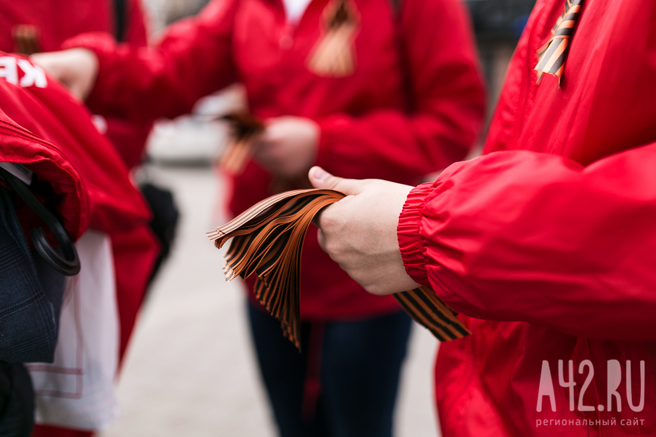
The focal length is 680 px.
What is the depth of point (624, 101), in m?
0.52
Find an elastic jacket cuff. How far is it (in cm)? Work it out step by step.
Pixel: (413, 233)
Endpoints: (413, 279), (417, 186)
Span in the image = sqrt((417 - 413)^2 + (279 - 186)^2) = 93 px
Actual span: about 8.0 cm
Distance from the camera = focal length * actual span / span in the image = 680 * 8.0 / 93 = 58.5 cm
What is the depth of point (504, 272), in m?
0.52
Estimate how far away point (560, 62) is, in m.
0.57
